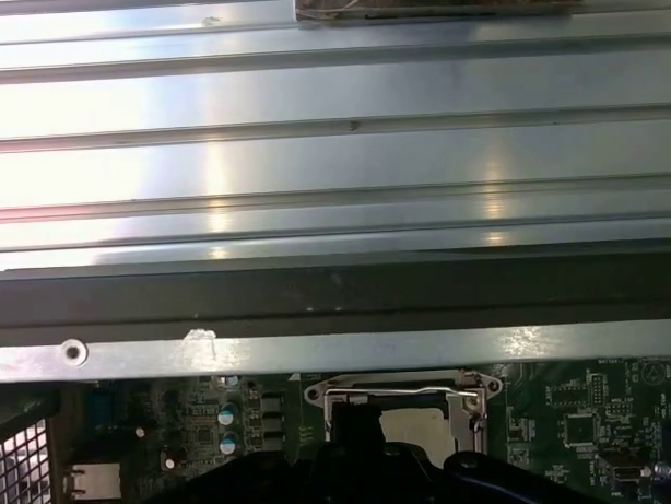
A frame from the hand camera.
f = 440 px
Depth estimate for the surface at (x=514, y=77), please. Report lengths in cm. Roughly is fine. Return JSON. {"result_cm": 25}
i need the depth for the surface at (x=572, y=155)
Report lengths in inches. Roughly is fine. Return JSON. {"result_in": 10}
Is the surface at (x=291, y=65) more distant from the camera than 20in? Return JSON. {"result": false}
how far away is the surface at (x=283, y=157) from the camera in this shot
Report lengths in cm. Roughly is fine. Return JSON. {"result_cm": 25}
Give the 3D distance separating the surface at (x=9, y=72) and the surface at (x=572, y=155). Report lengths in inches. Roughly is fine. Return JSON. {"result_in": 13}
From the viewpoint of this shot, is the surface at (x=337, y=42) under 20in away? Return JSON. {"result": true}
